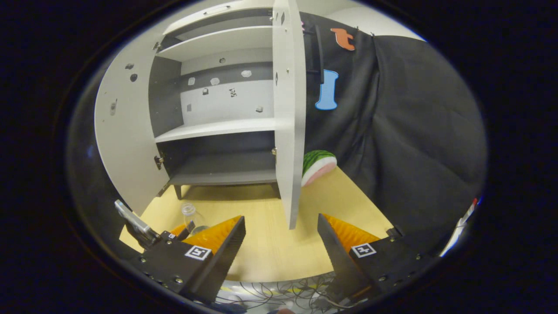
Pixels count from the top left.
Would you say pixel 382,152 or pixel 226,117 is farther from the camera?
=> pixel 382,152
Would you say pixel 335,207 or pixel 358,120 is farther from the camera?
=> pixel 358,120
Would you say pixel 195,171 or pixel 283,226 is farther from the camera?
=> pixel 195,171
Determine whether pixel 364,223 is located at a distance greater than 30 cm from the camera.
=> yes
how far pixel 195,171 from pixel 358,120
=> 99.1 cm
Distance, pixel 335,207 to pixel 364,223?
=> 15.1 cm
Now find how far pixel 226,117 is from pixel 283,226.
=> 61.2 cm
